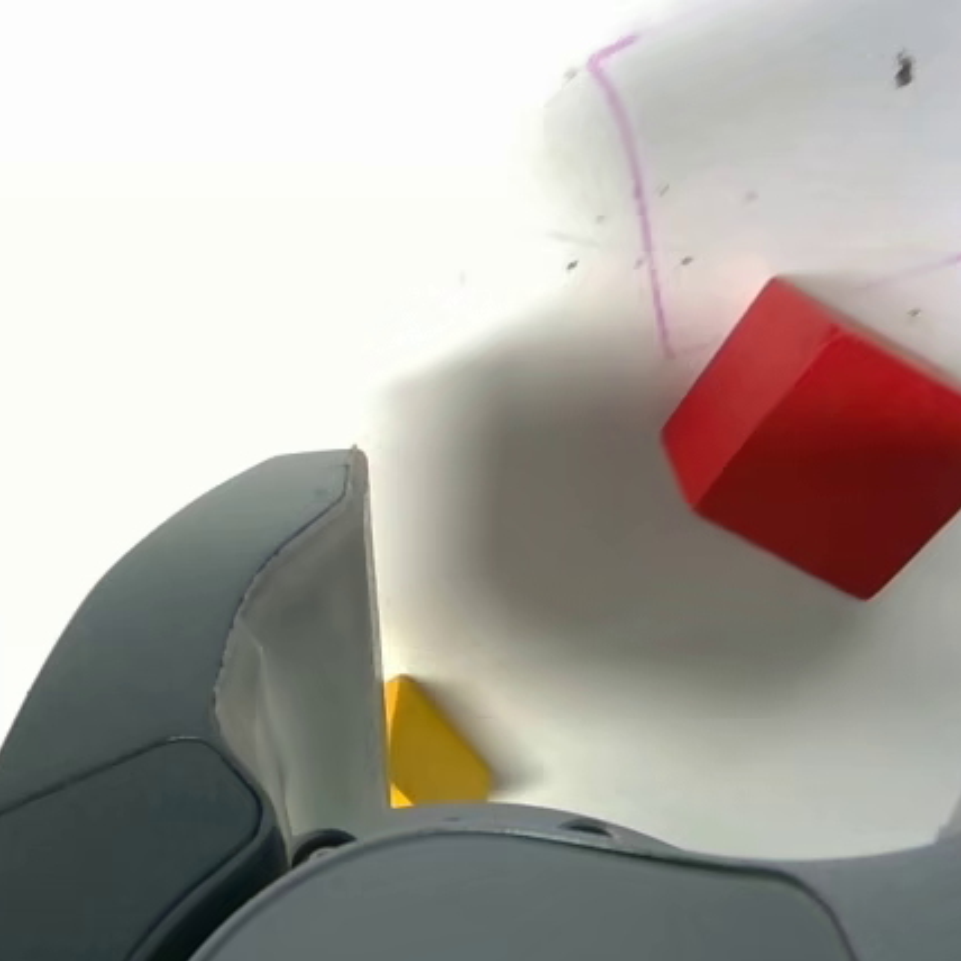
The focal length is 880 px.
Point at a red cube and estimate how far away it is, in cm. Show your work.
Position in the image: (820, 443)
Edges: (710, 367), (941, 525)
Size in the image = √((941 - 710)² + (525 - 367)²) = 280 px
Real size ≈ 5.2 cm
Depth = focal length · real size / size in the image = 880 · 5.2 / 280 = 16.3 cm
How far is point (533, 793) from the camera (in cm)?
25.1
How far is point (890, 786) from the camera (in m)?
0.231
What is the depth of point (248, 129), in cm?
18.0
